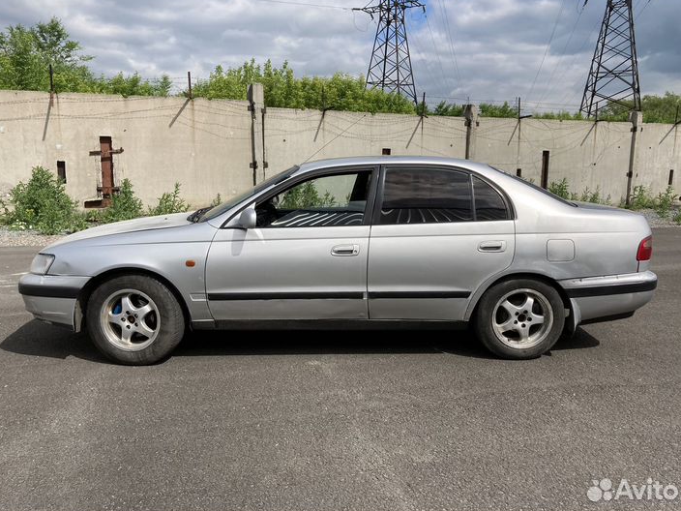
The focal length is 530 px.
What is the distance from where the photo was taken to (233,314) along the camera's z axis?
13.4ft

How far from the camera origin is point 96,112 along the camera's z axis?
1301cm

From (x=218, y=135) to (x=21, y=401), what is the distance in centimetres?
1141

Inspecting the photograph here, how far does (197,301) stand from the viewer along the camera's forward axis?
159 inches

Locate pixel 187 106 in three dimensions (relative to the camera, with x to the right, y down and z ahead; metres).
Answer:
(-3.96, -3.84, 13.74)

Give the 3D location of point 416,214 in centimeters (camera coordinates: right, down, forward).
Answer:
(59, -32, 413)

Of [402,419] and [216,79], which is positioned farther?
[216,79]

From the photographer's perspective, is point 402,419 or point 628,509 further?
point 402,419

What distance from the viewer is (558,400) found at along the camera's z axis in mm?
3538

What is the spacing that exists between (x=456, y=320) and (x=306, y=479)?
196 cm

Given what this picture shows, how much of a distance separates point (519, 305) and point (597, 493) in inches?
72.0

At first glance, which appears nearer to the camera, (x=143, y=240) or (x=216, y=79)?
(x=143, y=240)

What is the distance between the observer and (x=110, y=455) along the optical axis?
2885mm

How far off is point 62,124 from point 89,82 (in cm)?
675

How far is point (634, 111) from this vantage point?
19725 millimetres

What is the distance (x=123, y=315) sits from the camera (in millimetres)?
4040

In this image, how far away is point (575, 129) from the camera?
1873 centimetres

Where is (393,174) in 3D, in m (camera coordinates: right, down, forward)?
(0.42, -0.65, 4.26)

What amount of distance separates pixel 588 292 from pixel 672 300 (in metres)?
2.82

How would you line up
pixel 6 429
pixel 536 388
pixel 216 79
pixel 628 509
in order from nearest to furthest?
pixel 628 509 < pixel 6 429 < pixel 536 388 < pixel 216 79

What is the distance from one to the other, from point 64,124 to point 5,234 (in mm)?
3276

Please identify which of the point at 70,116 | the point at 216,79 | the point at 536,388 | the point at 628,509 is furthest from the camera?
the point at 216,79

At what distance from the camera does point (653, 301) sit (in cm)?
616
